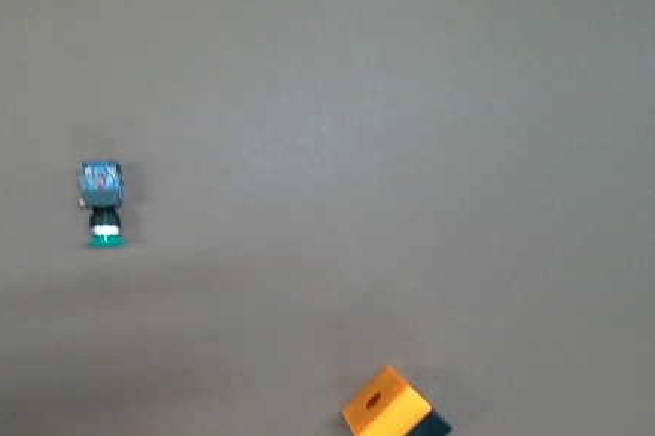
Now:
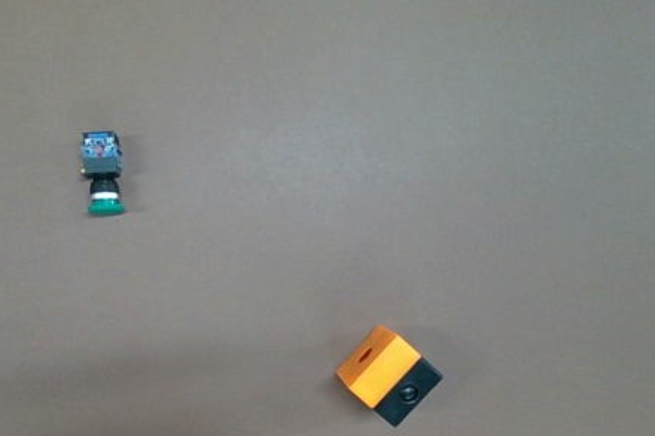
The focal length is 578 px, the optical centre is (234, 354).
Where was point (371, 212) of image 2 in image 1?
[385, 249]
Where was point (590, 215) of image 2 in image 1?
[612, 258]
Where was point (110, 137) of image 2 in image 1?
[112, 168]
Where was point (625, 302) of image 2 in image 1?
[641, 348]
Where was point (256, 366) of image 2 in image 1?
[260, 404]
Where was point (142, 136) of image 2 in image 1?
[145, 163]
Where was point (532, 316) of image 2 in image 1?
[544, 359]
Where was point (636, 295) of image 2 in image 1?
[652, 340]
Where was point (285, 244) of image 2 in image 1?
[293, 281]
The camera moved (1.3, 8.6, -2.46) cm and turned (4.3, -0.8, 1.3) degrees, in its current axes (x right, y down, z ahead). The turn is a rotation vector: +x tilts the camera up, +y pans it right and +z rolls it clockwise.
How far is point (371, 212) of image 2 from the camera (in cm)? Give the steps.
In image 1: (385, 249)
Lens distortion: small
Without the rotation = (385, 249) rotated by (-4.3, 0.8, -1.3) degrees = (390, 290)
Shift in y = 290 - 212 = 78 px
Pixels from centre = 290 - 354 = -64 px
Depth = (focal length * move down - pixels from centre * move ahead) / shift = (578 * 8.6 - (-64) * (-2.46)) / 78 = (4970.8 - 157.44) / 78 = 4813.36 / 78 = 61.7 cm
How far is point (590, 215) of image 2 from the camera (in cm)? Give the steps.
In image 1: (612, 258)
Lens distortion: small
Without the rotation = (612, 258) rotated by (-4.3, 0.8, -1.3) degrees = (618, 293)
Shift in y = 293 - 215 = 78 px
Pixels from centre = 293 - 354 = -61 px
Depth = (focal length * move down - pixels from centre * move ahead) / shift = (578 * 8.6 - (-61) * (-2.46)) / 78 = (4970.8 - 150.06) / 78 = 4820.74 / 78 = 61.8 cm
